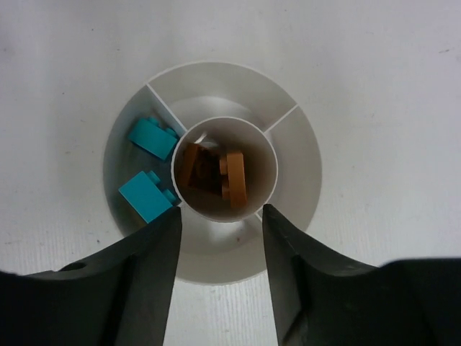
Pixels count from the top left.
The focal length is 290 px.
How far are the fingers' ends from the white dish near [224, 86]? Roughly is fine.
12 centimetres.
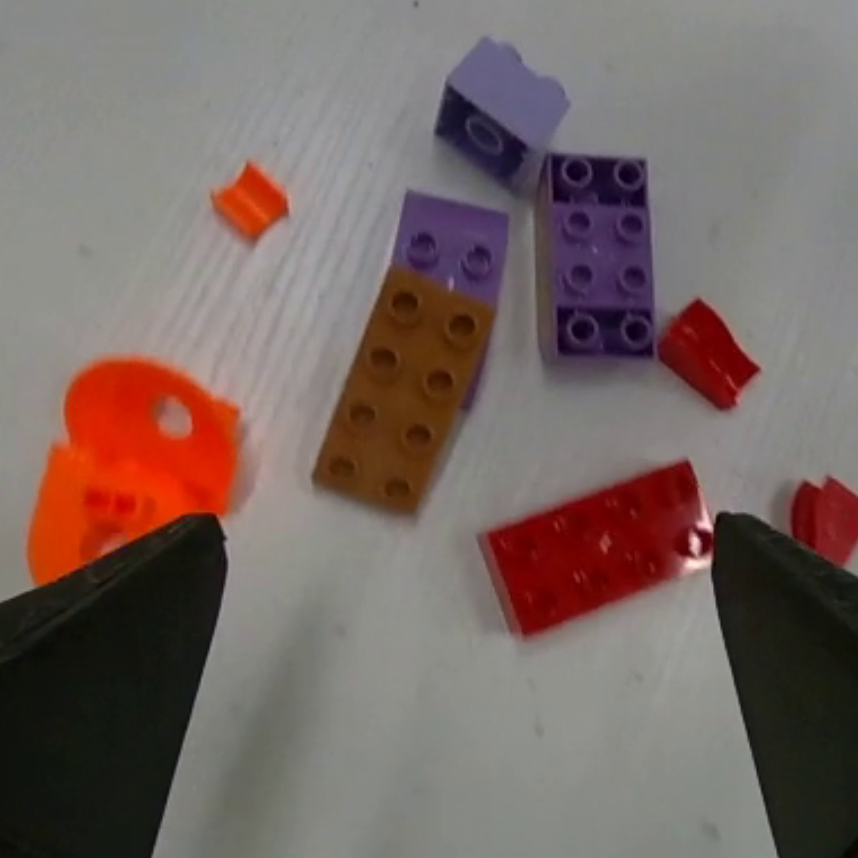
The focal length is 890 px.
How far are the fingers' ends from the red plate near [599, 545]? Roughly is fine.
11 centimetres.
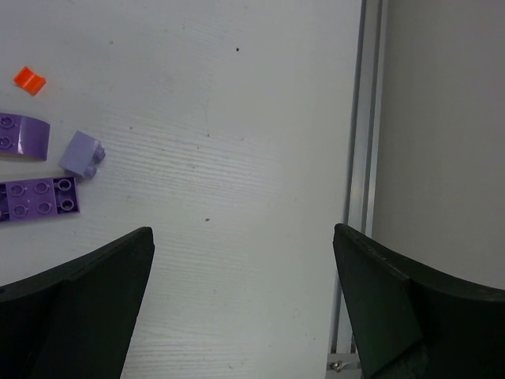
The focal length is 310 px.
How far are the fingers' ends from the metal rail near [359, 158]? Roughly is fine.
31 centimetres.
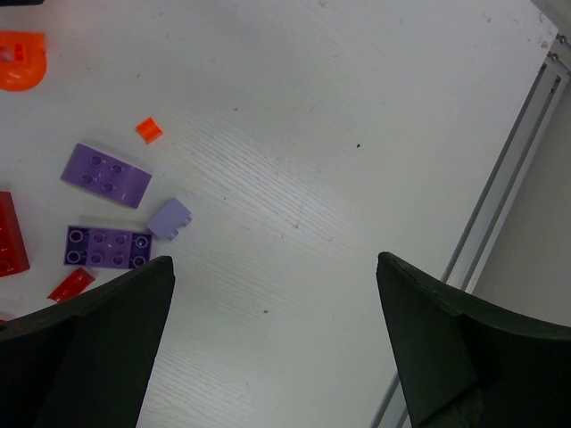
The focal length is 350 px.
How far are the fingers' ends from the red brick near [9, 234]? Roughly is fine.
23 centimetres.
